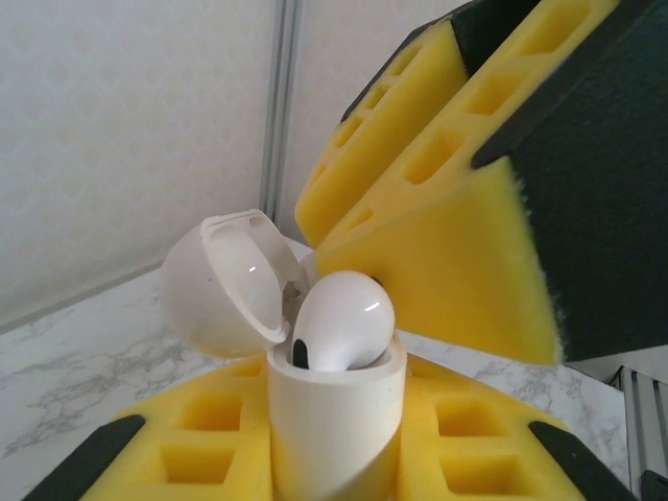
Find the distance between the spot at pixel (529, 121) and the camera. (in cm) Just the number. 4.9
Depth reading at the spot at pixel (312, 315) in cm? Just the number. 6.6
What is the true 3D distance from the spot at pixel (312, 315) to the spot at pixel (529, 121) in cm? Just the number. 4.1
